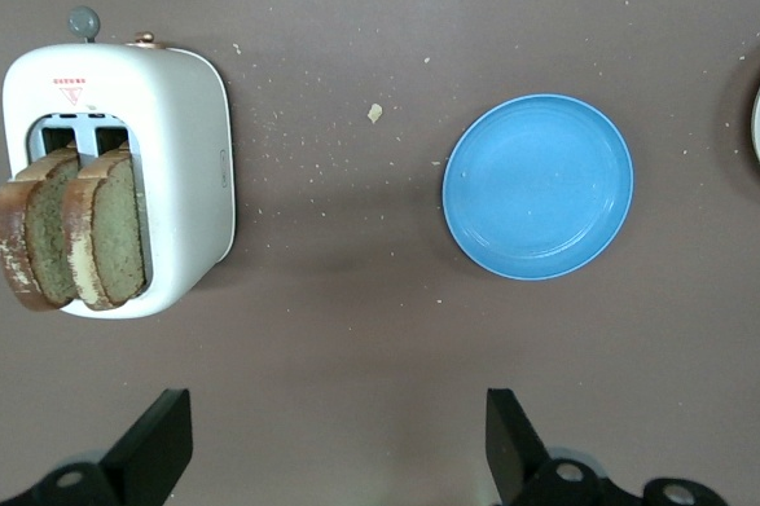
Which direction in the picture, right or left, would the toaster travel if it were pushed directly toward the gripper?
right

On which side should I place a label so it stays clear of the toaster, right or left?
right

